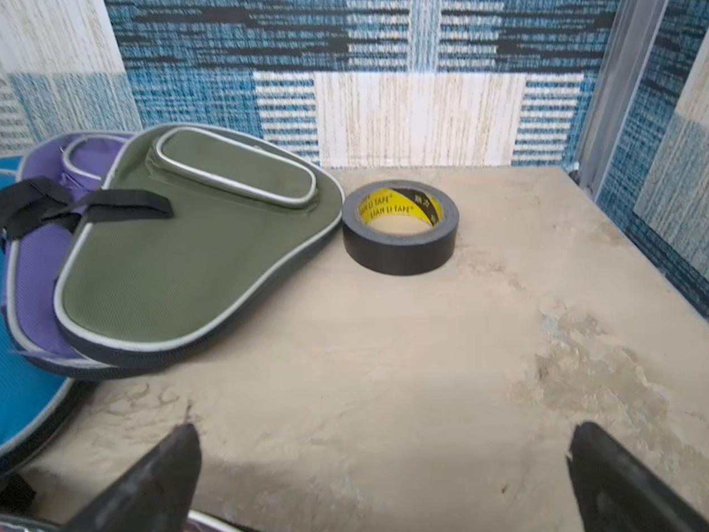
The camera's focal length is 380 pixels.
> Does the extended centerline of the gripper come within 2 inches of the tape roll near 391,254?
No.
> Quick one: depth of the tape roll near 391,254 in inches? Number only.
12
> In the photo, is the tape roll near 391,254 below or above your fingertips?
Above.
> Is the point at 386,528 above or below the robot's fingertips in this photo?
Below.
